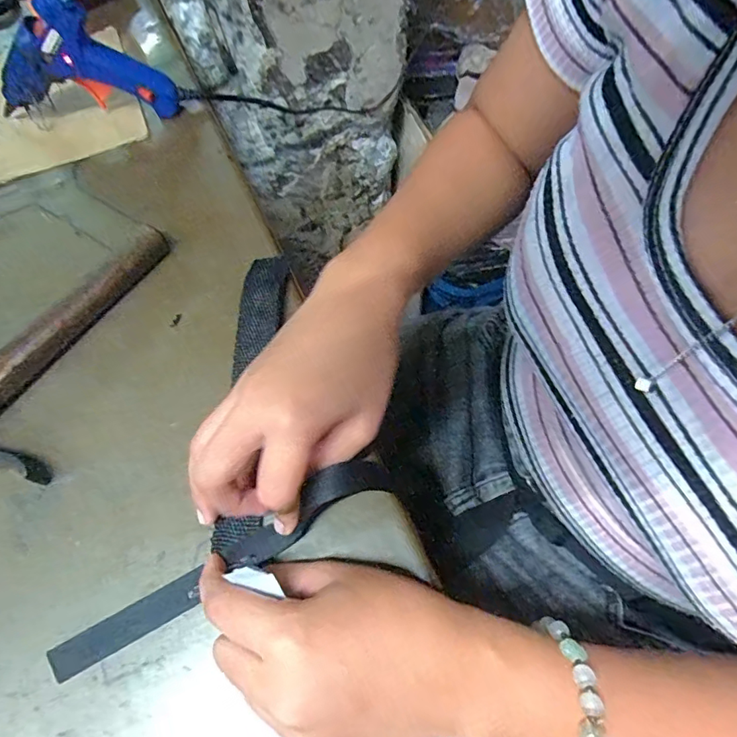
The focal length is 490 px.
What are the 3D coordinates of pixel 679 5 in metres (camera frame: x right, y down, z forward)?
(0.100, -0.118, 0.167)

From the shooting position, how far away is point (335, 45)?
462mm

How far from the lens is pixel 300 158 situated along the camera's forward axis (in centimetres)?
55.7

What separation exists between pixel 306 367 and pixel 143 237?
0.183 metres

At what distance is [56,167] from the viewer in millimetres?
382

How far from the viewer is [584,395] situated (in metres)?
0.217

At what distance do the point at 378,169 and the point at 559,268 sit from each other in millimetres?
453

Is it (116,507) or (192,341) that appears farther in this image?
(192,341)

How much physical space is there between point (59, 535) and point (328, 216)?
49.5 centimetres

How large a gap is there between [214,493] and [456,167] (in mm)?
243

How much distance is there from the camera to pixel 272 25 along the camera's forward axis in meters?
0.423

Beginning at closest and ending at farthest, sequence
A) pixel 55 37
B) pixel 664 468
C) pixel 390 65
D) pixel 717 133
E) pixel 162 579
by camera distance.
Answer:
pixel 717 133 < pixel 664 468 < pixel 162 579 < pixel 55 37 < pixel 390 65

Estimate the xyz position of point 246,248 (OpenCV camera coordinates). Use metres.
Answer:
(-0.088, -0.086, 0.347)

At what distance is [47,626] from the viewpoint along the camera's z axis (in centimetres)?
24.1

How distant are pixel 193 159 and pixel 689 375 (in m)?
0.364

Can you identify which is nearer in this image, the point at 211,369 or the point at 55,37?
the point at 211,369

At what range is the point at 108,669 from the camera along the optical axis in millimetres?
234

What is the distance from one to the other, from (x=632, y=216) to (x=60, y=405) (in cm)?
31.6

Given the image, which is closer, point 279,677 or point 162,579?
point 279,677

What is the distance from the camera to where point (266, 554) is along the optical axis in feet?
0.817

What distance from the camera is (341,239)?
68.7 cm

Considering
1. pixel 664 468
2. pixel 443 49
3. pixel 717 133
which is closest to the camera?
pixel 717 133

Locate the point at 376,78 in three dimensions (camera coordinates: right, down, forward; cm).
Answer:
(0.6, -29.6, 50.5)
